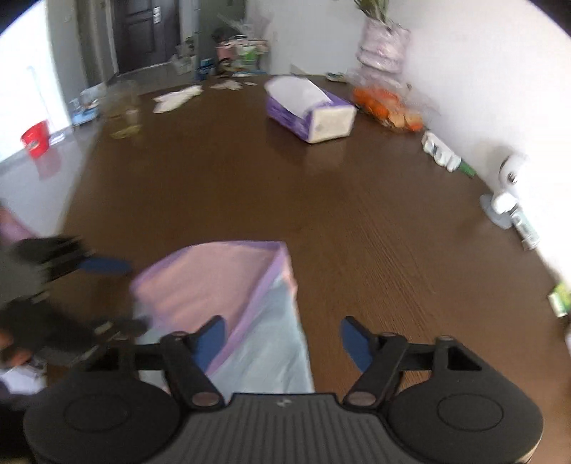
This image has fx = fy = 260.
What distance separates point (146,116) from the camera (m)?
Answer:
That's 0.471 m.
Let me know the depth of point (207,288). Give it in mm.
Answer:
I'd estimate 251 mm.
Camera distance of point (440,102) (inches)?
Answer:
Estimated at 18.8 in.
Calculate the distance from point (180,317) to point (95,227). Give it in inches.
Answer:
Just about 7.5 in.
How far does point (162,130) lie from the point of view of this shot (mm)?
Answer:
Looks like 430 mm.
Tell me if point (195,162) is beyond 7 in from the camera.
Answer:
Yep.
